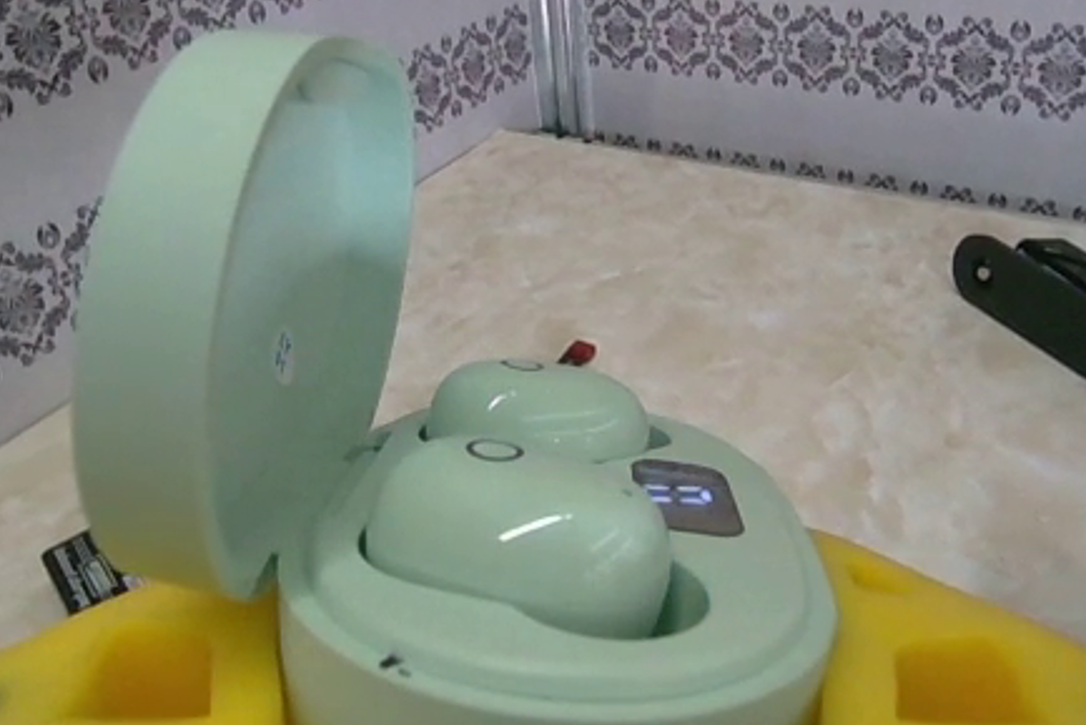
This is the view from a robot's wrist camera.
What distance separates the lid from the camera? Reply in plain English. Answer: Looking through the camera, the lid is about 5.4 centimetres away.
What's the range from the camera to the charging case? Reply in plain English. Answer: From the lens, the charging case is about 7.4 centimetres away.
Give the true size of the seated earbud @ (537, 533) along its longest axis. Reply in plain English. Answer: The estimated length of the seated earbud @ (537, 533) is 2.1 centimetres.
